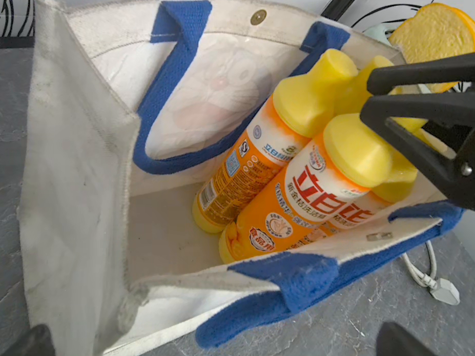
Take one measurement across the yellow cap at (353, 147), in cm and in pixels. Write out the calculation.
Real span ≈ 5.2 cm
Opposite edges: (328, 123), (385, 178)
Span in the image = √((385 - 328)² + (178 - 123)²) = 79 px
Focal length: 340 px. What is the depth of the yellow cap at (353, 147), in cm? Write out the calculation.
Depth = focal length × real span / span in the image = 340 × 5.2 / 79 = 22.4 cm
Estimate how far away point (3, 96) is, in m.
0.38
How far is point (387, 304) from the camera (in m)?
0.47
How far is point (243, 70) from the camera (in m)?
0.30
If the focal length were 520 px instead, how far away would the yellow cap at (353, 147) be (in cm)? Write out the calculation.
Depth = focal length × real span / span in the image = 520 × 5.2 / 79 = 34.2 cm
